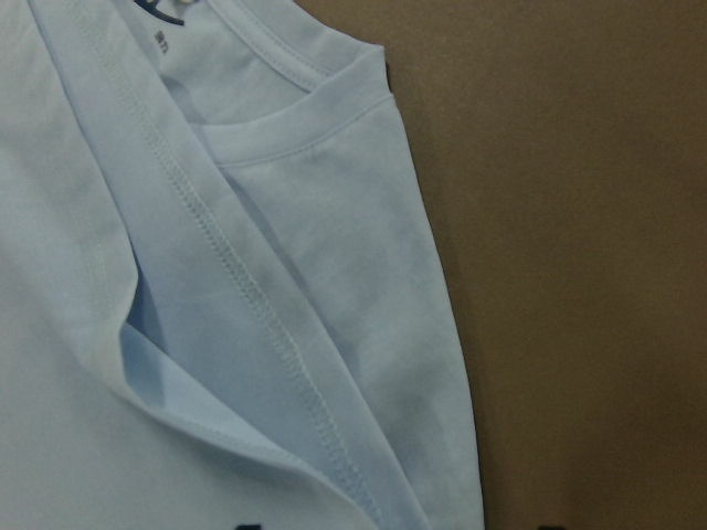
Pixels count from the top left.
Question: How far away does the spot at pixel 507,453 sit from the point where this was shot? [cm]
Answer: Approx. 15.8 cm

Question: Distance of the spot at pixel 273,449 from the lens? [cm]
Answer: Approx. 17.8 cm

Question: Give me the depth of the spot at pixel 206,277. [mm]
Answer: Approx. 194 mm

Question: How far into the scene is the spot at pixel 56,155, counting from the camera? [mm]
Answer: Approx. 221 mm

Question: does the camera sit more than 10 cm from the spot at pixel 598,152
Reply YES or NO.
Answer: YES

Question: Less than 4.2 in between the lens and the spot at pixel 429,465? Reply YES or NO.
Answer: NO

